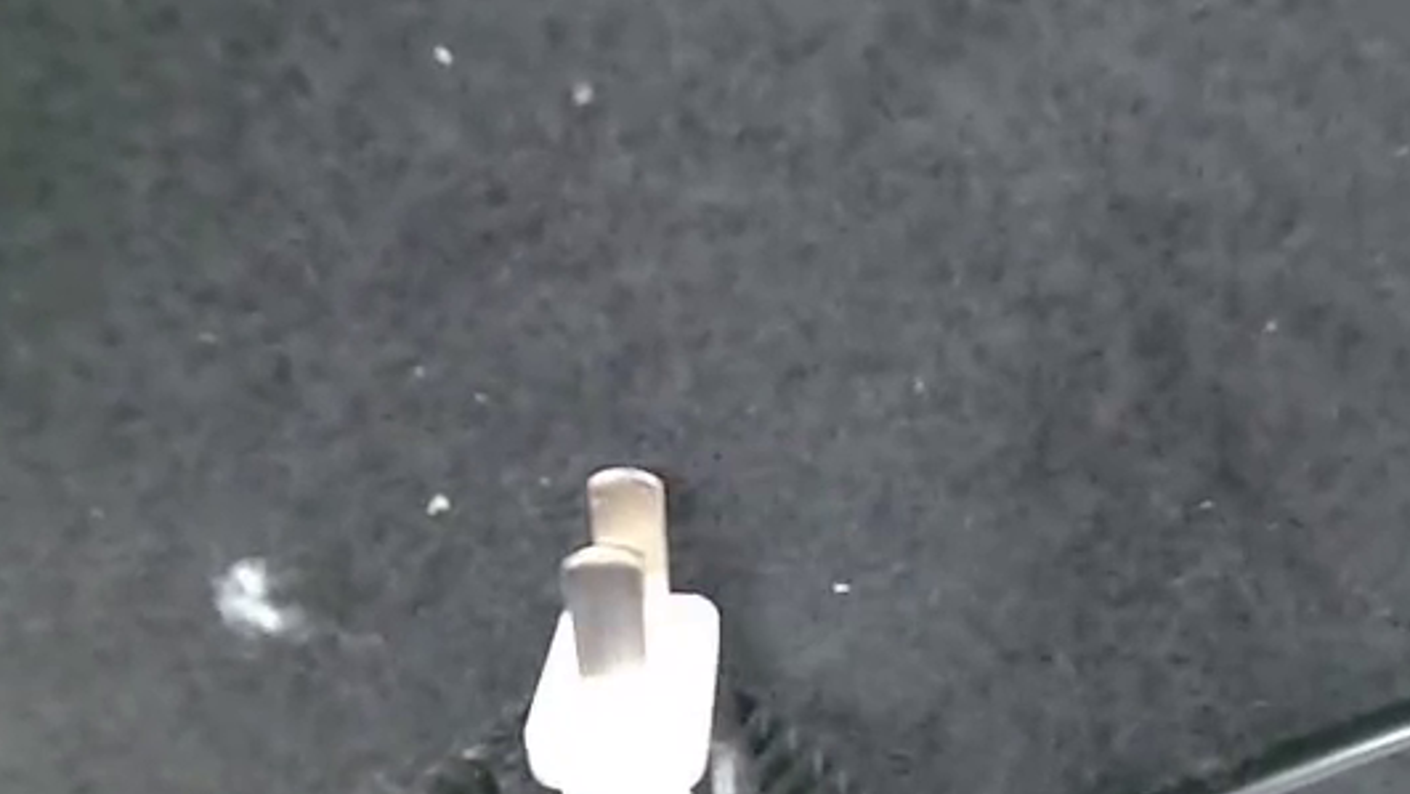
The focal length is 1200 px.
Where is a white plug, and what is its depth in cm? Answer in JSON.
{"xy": [620, 713], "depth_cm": 10.5}
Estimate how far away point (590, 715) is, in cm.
10.5
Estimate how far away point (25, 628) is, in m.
0.103
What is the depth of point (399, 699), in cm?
11.1
